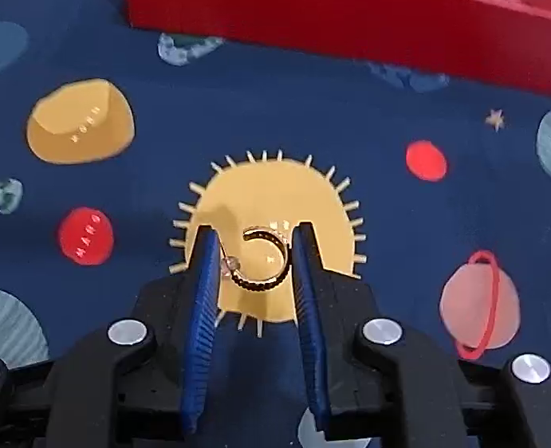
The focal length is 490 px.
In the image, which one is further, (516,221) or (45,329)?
(516,221)

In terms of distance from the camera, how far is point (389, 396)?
7.4 centimetres

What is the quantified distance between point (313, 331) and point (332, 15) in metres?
0.157

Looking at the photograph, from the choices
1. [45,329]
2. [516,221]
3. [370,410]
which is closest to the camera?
[370,410]

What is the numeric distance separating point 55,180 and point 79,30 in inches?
3.41

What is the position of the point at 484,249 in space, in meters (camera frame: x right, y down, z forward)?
(0.084, 0.014, 0.186)

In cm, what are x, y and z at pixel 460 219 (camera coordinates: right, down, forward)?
(7.5, 0.1, 19.2)

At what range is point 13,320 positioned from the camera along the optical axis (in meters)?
0.147

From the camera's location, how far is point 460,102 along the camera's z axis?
0.218 m

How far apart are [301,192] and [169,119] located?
2.42 inches

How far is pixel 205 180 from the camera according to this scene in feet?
0.598

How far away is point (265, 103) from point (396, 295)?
96 millimetres

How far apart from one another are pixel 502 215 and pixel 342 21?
111mm

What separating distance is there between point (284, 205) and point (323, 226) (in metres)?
0.016

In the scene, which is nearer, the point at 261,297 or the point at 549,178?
the point at 261,297

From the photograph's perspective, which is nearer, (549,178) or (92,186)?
(92,186)

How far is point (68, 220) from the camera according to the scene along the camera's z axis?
6.55 inches

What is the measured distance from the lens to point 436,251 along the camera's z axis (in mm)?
184

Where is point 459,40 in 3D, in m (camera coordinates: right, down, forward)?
(0.087, -0.081, 0.204)

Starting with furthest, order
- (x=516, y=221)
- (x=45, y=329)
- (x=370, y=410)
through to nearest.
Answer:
(x=516, y=221), (x=45, y=329), (x=370, y=410)

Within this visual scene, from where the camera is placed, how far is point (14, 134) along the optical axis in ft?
0.588

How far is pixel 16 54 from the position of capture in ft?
0.650

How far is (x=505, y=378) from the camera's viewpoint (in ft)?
0.229
